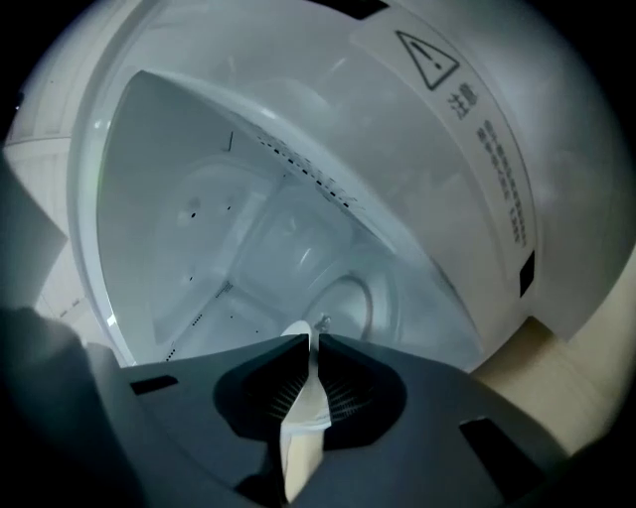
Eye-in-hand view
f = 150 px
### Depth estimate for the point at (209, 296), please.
10.3 in

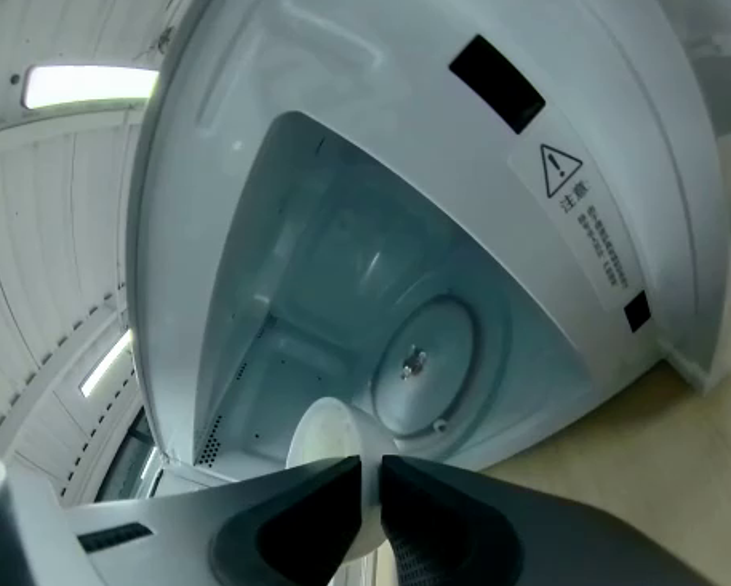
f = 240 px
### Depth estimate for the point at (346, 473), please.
3.2 in

